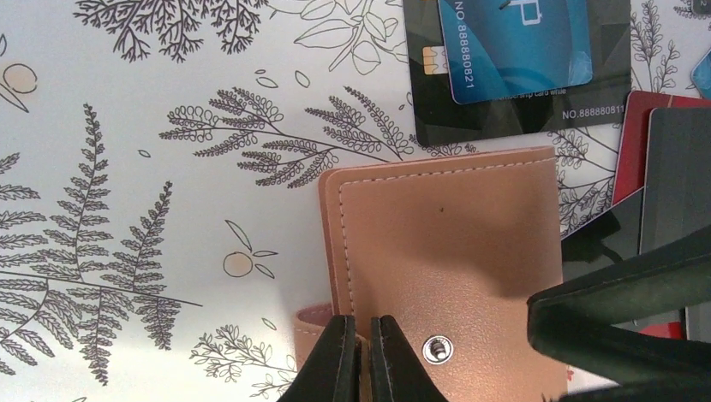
Query: Tell me the distance between the surface at <606, 186> and the surface at <630, 89>.
Result: 0.037 m
Query: Estimate depth: the surface at <445, 97>.
Result: 0.119 m
Query: Is the surface at <606, 186> further away from the camera than the surface at <65, 333>?
Result: Yes
Query: How far does the surface at <289, 122> lie from the point of view of this shot?
Result: 0.110 m
Query: Let me know the depth of the surface at <630, 89>.
Result: 0.135 m
Query: From the camera, how far is the surface at <229, 252>?
Result: 0.110 m
Query: In the actual world, the surface at <229, 252> is how far from the surface at <547, 223>?
Result: 0.093 m
